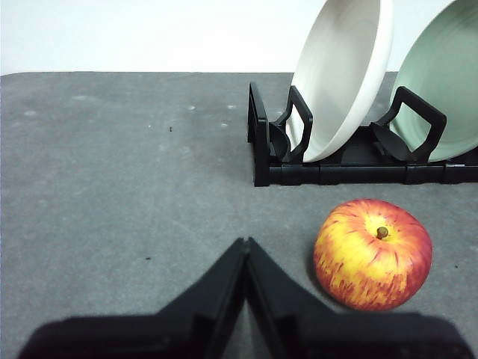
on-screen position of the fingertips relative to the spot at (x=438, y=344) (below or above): Above.
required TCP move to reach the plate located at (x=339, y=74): Right 4.2 inches, up 1.9 inches, forward 11.8 inches.
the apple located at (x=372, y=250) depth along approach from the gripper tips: 2.9 inches.
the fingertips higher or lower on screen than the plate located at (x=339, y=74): Lower.
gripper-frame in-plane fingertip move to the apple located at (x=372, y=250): Right 3.0 inches, down 1.7 inches.
